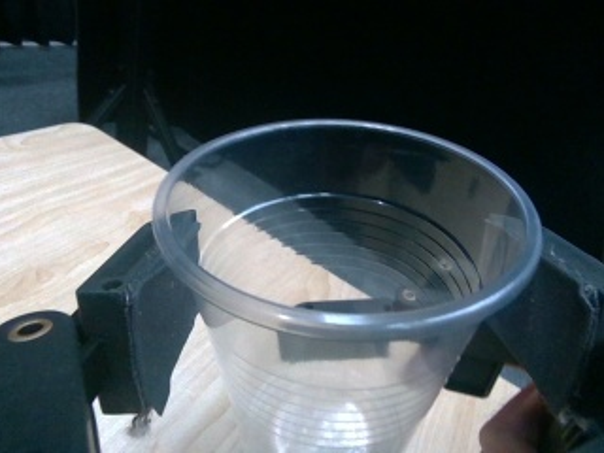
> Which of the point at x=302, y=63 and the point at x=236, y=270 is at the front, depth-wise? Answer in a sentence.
The point at x=236, y=270 is in front.
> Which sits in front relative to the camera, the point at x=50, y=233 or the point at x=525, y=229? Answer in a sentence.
The point at x=525, y=229 is nearer.
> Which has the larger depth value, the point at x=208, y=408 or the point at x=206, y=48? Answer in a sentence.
The point at x=206, y=48 sits farther back.
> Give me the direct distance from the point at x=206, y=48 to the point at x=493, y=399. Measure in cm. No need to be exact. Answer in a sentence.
The distance is about 115 cm.
